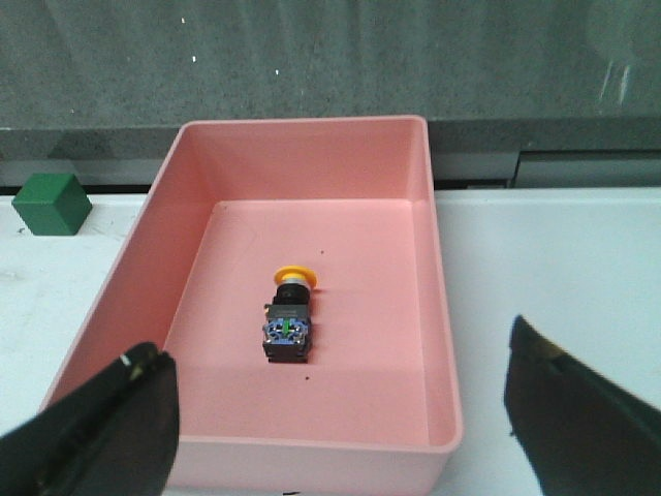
**Question:** In the direction the gripper is pointing, how far off is the button at (289, 315) (mm)? Leave out the unit.
**Answer:** 263

**Question:** What's the left-right separation from the fingertips to the pink bin at (437, 309) (mm)?
**Answer:** right: 68

**Question:** How far ahead of your fingertips is the pink bin at (437, 309), counting only the way the gripper faces (mm)? Leave out the unit.
**Answer:** 199

**Question:** In this wrist-cam shot, is the button at (289, 315) on the left or the right side of the fingers?
**Answer:** left

